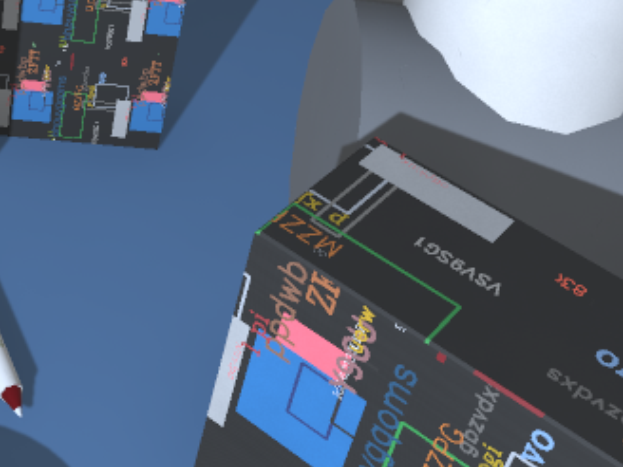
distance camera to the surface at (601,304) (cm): 33.4
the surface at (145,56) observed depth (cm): 63.4
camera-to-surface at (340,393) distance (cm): 33.6
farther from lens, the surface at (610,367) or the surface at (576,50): surface at (576,50)
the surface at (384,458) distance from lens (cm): 33.8
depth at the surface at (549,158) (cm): 40.4
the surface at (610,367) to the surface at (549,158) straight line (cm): 10.1
